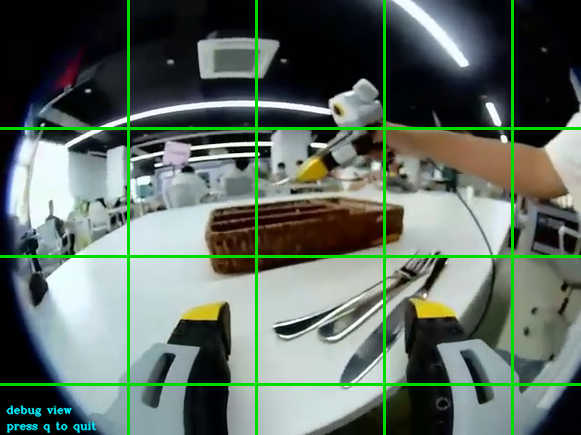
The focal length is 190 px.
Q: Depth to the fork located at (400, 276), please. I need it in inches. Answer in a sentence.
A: The camera depth at the fork located at (400, 276) is 7.6 inches.
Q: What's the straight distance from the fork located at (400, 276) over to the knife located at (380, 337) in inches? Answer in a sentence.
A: In the real scene, the fork located at (400, 276) and the knife located at (380, 337) are separated by 3.8 inches, point to point.
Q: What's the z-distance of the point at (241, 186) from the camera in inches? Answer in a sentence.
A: The point at (241, 186) is at a depth of 94.3 inches.
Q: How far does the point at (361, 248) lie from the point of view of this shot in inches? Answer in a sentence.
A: The distance from the camera to the point at (361, 248) comes out to 11.4 inches.
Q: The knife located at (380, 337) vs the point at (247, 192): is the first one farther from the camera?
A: Nope.
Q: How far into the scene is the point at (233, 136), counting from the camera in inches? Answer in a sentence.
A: Looking through the camera, the point at (233, 136) is about 173.6 inches away.
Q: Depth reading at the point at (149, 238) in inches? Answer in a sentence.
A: The camera sees the point at (149, 238) at a depth of 14.8 inches.
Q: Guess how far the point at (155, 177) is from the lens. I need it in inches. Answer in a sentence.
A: The point at (155, 177) has a depth from the camera of 105.8 inches.
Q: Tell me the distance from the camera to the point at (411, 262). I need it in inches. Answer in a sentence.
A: The point at (411, 262) has a depth from the camera of 8.8 inches.
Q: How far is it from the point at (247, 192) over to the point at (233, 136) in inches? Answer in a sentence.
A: A straight line from the point at (247, 192) to the point at (233, 136) would be 116.1 inches long.
